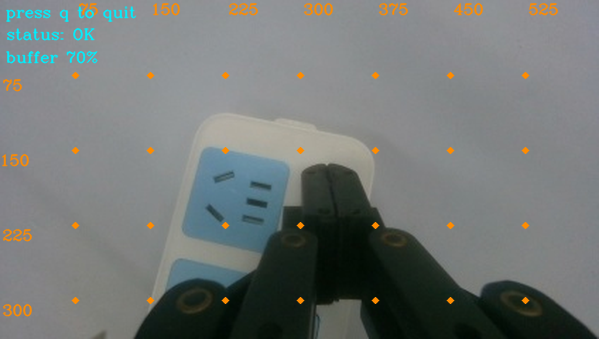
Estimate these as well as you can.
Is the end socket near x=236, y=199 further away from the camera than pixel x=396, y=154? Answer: No
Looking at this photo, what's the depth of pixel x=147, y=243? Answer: From the lens, pixel x=147, y=243 is about 5.6 in away.
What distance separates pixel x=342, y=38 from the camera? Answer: The scene depth at pixel x=342, y=38 is 6.2 in.
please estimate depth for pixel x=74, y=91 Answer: The picture puts pixel x=74, y=91 at a depth of 6.0 in.
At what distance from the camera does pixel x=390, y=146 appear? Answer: Pixel x=390, y=146 is at a depth of 5.8 in.
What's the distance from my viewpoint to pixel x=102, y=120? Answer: Relative to the camera, pixel x=102, y=120 sits at a depth of 5.9 in.
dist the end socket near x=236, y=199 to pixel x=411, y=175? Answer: In the real scene, the end socket near x=236, y=199 and pixel x=411, y=175 are separated by 3.3 in, point to point.
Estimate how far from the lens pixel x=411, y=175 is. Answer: The camera is separated from pixel x=411, y=175 by 5.8 in.
